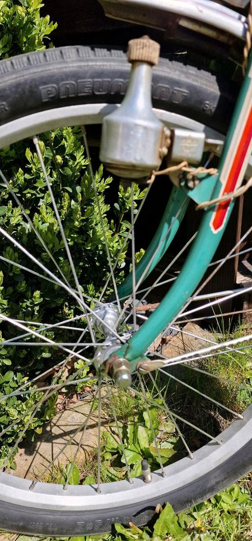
Q1. how far away is the wheel hub from the camera in this shot
A1. 22.6 inches.

Q2. How far is the chrome metal part at [133, 129] from me, looking through this camera?
A2. 17.8 inches.

Q3. Measure how far the wheel hub at [108, 350] and the chrome metal part at [133, 129] are from each other.
A3. 8.2 inches.

Q4. depth from camera for the spoke at [62, 231]
A4. 23.3 inches.

Q5. What's the z-distance of the point at [235, 394] from the camera?
A5. 29.5 inches.

